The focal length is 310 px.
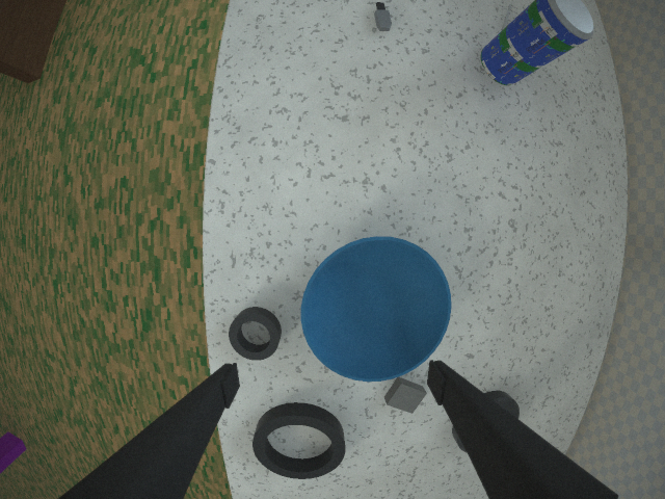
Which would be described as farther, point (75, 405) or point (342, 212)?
point (75, 405)

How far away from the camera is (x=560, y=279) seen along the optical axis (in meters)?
0.303

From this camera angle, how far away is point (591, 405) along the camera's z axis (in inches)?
16.52

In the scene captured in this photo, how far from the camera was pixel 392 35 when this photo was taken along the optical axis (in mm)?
264

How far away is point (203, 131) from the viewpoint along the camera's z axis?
108.9 cm

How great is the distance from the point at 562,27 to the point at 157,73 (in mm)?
1426

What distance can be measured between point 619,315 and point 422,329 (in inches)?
18.59

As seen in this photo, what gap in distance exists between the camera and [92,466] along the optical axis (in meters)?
1.262

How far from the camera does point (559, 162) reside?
287 millimetres

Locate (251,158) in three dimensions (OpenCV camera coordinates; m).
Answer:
(-0.075, -0.085, 0.274)

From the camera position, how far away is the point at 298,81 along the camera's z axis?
0.267 metres

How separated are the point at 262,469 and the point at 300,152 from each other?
37.3 cm

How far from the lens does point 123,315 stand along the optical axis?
45.58 inches

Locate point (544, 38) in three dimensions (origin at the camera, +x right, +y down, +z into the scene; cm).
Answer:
(17.5, -17.4, 17.1)

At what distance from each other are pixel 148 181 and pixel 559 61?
1.339 metres

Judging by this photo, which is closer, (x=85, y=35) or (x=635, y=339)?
(x=635, y=339)

